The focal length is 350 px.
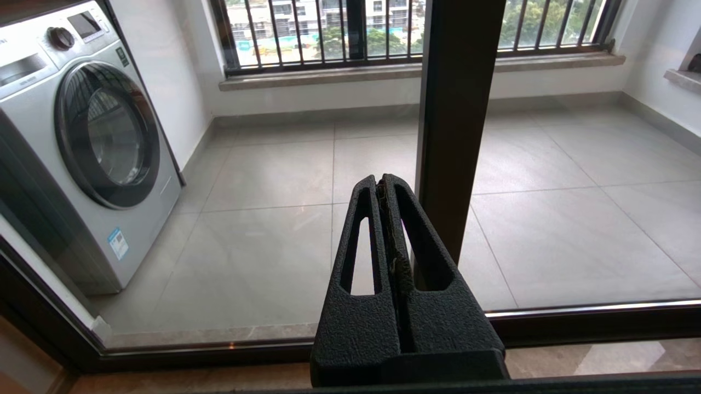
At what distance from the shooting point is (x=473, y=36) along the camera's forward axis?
1.288 feet

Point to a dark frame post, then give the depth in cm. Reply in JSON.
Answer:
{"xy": [454, 120], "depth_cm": 45.5}

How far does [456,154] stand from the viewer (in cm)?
48.8

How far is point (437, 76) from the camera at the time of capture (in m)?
0.43

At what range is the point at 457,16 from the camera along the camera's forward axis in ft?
1.25

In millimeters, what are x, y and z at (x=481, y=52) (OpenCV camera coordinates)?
(153, -170, 402)

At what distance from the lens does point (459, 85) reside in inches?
16.77

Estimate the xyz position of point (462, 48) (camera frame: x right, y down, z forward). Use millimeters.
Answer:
(130, -173, 401)

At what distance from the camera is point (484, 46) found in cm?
39.8

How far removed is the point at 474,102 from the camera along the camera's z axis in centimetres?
43.9

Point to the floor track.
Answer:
(219, 351)

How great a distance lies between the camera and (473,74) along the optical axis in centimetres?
41.8
